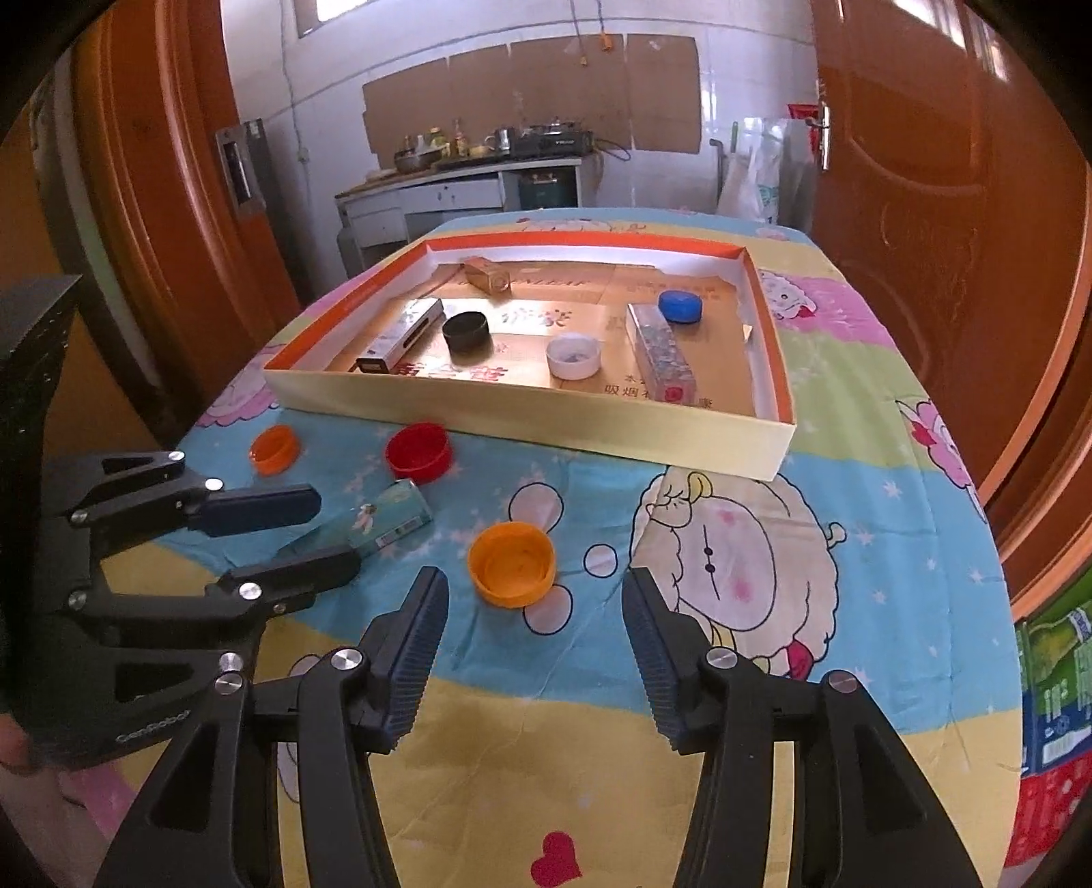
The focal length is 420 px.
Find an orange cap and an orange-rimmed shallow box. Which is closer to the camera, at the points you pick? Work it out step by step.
Orange cap: at (510, 559), depth ≈ 14.5 cm
Orange-rimmed shallow box: at (574, 282), depth ≈ 30.8 cm
Comparison: 14.5 < 30.8
Closer: orange cap
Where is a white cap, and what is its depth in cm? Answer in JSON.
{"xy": [574, 356], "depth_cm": 22.5}
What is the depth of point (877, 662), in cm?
10.3
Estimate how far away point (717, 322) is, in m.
0.251
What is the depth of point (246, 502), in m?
0.135
